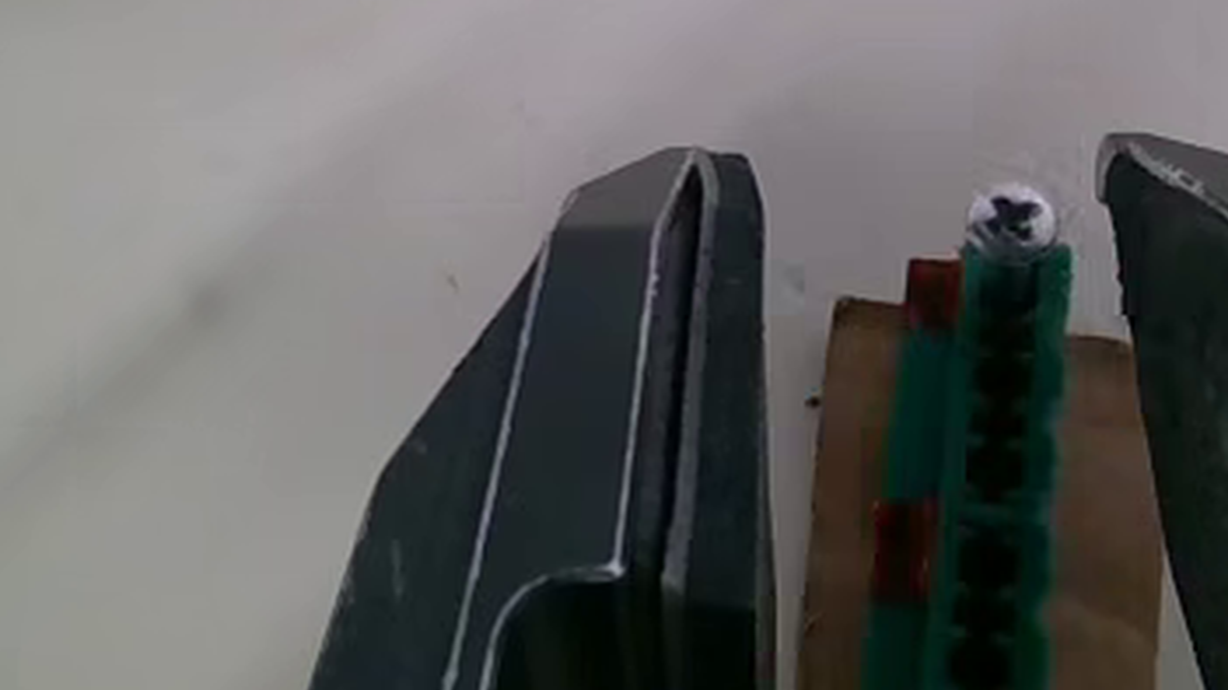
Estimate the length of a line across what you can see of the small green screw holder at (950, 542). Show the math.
Actual span ≈ 1.3 cm
Edges: (870, 539), (1051, 548)
Apparent span = √((1051 − 870)² + (548 − 539)²) = 181 px
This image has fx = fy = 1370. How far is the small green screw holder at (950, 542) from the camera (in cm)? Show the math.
Distance from the camera = focal length × actual span ÷ apparent span = 1370 × 1.3 ÷ 181 = 9.8 cm
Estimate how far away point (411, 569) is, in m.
0.061
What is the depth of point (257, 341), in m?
0.115
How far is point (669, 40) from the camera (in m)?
0.129
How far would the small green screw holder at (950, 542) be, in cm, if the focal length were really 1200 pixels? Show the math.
Distance from the camera = focal length × actual span ÷ apparent span = 1200 × 1.3 ÷ 181 = 8.6 cm
